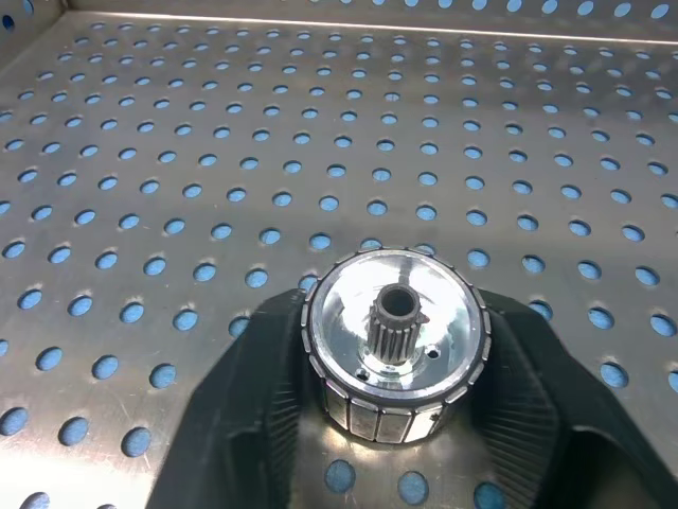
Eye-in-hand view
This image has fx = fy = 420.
Is the gap between the camera and the point at (147, 309) smaller than 7 inches? True or false?
Answer: true
In three-dimensional space, how far apart are the point at (198, 99) and the point at (130, 101)? Answer in inches.
Answer: Just about 1.2 inches.
please estimate depth for the point at (130, 101)
Answer in inches.
Answer: Approximately 7.1 inches.
Estimate the camera's range to the point at (533, 163). Answer in inches.
Answer: Close to 6.0 inches.
Which of the point at (286, 64) and the point at (602, 119) is at the greater distance from the camera?
Answer: My answer is the point at (286, 64).
Which sits closer to the camera, the point at (464, 213) or the point at (198, 99), in this frame?
Answer: That's the point at (464, 213).
